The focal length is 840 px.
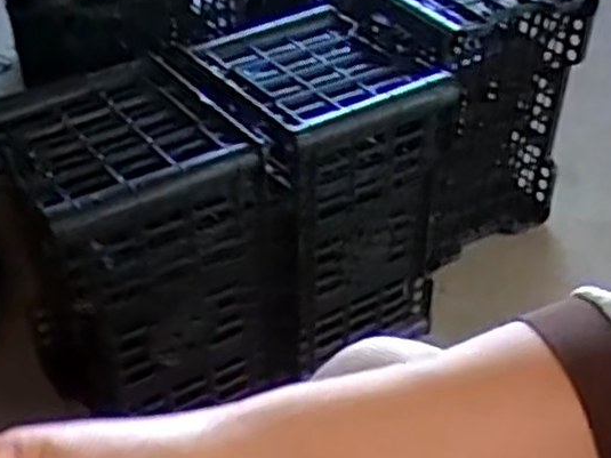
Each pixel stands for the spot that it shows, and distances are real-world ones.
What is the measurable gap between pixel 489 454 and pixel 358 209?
0.728m

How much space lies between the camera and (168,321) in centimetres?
93.7

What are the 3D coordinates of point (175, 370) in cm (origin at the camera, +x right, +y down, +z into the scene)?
(-14.9, 16.2, 97.1)

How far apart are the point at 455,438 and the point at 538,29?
48.26 inches

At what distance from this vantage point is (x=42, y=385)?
115.6cm

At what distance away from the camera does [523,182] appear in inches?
61.85

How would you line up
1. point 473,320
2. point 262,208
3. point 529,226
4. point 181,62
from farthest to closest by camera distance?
point 529,226 → point 473,320 → point 181,62 → point 262,208

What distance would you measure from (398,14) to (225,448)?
115.4 cm

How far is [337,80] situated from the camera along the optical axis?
1.055 m

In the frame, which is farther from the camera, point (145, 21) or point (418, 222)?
point (145, 21)

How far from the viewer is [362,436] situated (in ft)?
1.069

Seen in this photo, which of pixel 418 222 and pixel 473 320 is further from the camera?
pixel 473 320

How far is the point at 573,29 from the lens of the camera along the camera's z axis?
1377mm

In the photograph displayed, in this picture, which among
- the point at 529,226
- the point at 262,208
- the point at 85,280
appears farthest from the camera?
the point at 529,226

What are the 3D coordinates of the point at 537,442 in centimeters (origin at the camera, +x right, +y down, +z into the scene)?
(9.7, 8.9, 34.7)

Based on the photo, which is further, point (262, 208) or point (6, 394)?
point (6, 394)

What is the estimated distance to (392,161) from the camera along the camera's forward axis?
1.070m

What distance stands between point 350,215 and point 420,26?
43.1 cm

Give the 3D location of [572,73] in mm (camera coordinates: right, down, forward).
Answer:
(460, -268, 1436)

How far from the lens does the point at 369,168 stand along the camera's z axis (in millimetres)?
1056

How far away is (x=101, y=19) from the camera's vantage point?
4.171 feet

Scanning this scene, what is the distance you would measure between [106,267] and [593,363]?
24.75 inches

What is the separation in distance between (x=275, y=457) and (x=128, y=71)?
31.37 inches
